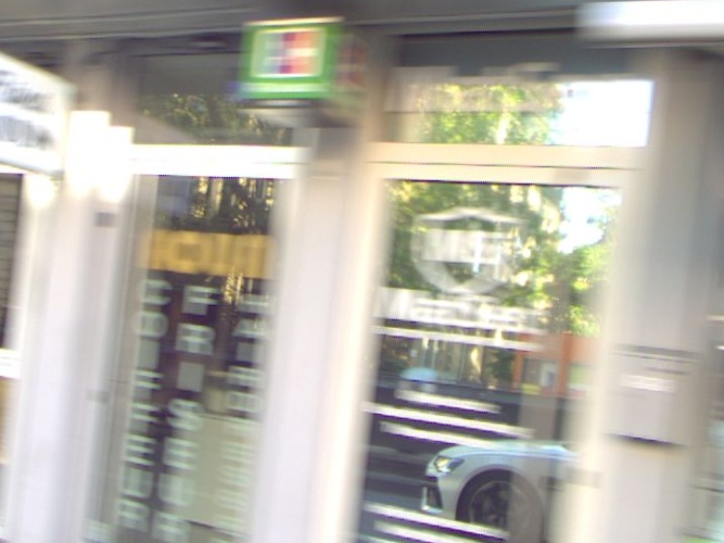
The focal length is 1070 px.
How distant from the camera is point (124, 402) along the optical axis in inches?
234

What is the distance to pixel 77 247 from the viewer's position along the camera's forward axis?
6143 millimetres

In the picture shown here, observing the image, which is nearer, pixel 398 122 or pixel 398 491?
pixel 398 122

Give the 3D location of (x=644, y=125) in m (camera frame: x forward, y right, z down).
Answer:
(5.04, 1.22, -0.61)

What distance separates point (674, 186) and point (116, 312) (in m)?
3.08

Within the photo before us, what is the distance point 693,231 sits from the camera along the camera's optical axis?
485 centimetres

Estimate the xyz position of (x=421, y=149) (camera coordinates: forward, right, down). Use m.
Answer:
(5.40, 0.27, -0.57)

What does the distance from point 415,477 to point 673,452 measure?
8.64 m

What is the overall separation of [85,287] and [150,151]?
0.85m

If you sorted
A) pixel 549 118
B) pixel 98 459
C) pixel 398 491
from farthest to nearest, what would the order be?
pixel 398 491 > pixel 98 459 > pixel 549 118

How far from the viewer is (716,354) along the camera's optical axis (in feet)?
15.8

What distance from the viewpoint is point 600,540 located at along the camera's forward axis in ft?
15.9

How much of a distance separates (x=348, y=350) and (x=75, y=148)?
208 cm

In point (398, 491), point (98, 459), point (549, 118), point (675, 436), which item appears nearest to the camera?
point (675, 436)

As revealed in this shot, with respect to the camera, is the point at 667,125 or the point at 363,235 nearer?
the point at 667,125

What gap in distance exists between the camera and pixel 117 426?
643cm

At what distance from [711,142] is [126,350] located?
3.50m

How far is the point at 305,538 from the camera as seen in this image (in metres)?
5.36

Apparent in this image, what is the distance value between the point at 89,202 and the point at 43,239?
395 mm

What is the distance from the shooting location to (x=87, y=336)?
616cm

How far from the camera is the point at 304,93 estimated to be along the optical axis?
16.5 feet

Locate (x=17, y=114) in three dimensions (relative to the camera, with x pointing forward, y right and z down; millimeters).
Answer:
(5749, -1890, -833)
